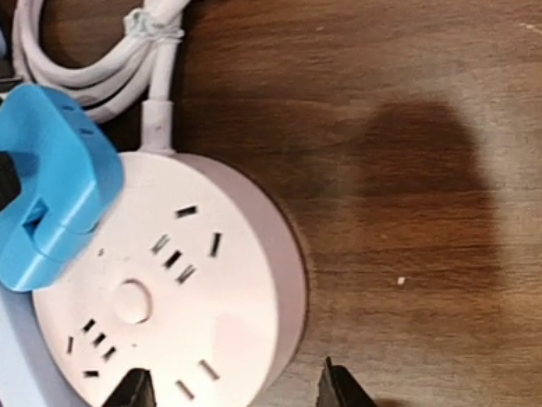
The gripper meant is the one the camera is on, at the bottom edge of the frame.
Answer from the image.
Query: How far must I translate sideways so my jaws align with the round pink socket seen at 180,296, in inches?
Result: Left 0.7 in
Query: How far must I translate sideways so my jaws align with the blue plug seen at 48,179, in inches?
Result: Left 2.4 in
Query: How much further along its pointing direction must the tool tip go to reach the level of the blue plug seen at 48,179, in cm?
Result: 6.5 cm
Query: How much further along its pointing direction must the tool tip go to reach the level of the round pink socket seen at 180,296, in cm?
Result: 4.6 cm
